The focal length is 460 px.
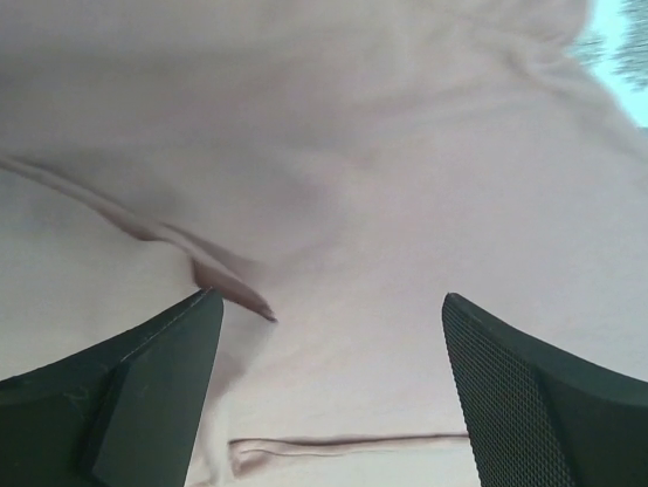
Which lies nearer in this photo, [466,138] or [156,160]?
[156,160]

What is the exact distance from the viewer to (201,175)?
0.567ft

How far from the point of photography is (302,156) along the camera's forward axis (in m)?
0.18

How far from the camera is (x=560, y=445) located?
7.1cm

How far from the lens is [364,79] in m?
0.18

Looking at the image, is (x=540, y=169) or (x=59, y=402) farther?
(x=540, y=169)

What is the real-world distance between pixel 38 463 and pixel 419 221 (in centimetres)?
18.7

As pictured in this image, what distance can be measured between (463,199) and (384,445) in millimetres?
184

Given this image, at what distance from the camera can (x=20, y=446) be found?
0.06 metres

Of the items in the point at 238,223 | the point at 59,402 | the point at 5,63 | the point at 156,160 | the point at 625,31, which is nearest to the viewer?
the point at 59,402

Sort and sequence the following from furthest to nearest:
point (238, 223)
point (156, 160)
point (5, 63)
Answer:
point (238, 223)
point (156, 160)
point (5, 63)

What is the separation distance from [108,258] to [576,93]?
0.22 m

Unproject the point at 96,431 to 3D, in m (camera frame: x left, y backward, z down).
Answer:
(0.037, -0.074, 0.030)

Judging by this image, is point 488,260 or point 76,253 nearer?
point 76,253

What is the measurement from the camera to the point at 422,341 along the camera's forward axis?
0.885 ft

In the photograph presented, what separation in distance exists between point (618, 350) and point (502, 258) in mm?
199

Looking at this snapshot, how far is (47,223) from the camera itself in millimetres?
161

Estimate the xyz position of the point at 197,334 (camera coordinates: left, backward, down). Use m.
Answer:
(0.035, -0.126, 0.025)

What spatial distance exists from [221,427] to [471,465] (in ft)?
0.79

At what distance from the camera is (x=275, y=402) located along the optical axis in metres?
0.25

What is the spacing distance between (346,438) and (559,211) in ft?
0.62

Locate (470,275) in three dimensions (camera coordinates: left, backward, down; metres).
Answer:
(-0.083, -0.257, 0.018)

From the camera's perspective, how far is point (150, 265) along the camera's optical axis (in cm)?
18.4
